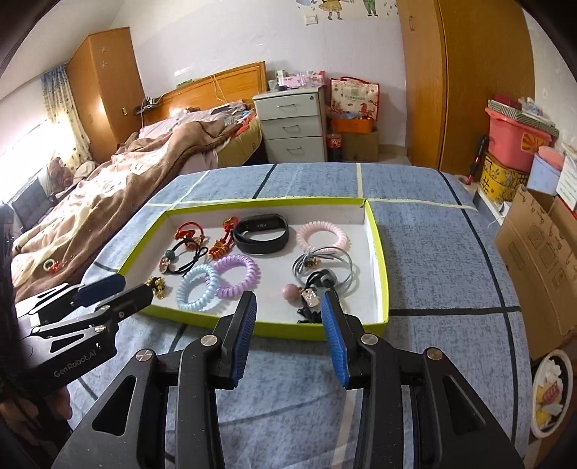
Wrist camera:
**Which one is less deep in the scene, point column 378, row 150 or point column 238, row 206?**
point column 238, row 206

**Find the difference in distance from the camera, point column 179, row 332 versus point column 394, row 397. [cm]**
13.0 cm

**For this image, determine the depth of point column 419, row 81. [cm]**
82.4 cm

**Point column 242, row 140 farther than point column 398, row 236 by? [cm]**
91.4 cm

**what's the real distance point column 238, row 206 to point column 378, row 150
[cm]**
163.6 cm

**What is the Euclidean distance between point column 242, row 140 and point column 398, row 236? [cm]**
113.8 cm

